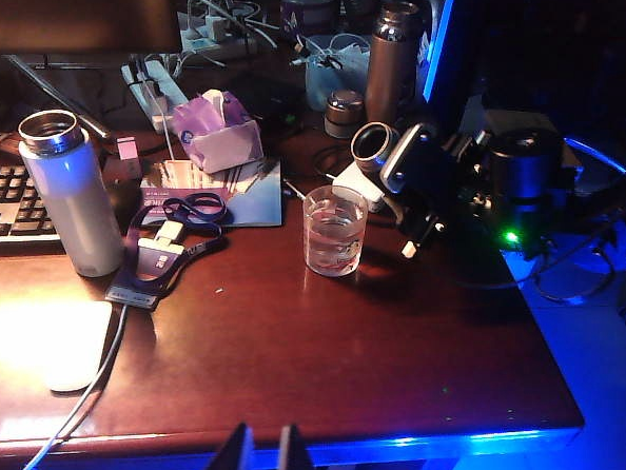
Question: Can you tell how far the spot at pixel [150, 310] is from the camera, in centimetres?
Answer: 56.8

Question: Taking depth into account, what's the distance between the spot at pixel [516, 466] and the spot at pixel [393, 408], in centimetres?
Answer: 100.7

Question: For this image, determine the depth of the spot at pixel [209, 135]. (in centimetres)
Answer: 70.0

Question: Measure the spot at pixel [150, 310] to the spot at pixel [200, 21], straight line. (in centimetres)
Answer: 79.3

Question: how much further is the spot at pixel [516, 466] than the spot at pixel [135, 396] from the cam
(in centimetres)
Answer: 78.1

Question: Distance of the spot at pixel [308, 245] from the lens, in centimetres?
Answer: 60.4

